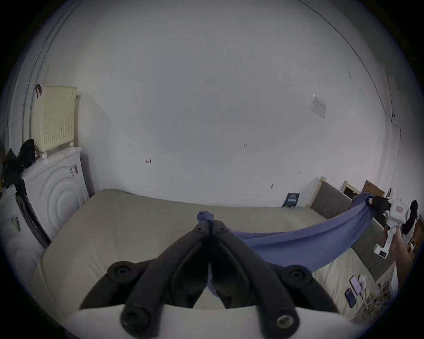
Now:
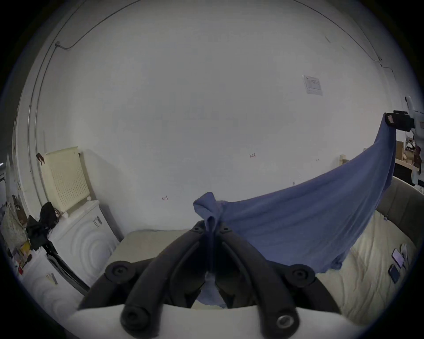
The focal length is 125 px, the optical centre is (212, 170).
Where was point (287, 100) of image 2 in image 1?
[291, 110]
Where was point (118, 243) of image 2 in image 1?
[87, 198]
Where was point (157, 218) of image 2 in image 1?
[134, 180]
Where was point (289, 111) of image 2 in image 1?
[289, 120]
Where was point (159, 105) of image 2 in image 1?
[174, 71]
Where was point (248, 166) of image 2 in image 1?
[237, 155]
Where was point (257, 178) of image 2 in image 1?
[242, 168]
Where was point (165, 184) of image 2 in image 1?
[153, 147]
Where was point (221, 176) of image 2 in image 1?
[209, 155]
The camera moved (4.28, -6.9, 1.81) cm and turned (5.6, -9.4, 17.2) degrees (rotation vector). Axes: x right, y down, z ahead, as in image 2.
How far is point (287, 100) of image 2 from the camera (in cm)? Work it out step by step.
In image 1: (291, 110)
Lens distortion: too large to triangulate
Depth ~ 68.9 cm
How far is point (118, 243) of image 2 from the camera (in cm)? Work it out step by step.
In image 1: (87, 198)
Lens distortion: too large to triangulate
Depth ~ 79.4 cm
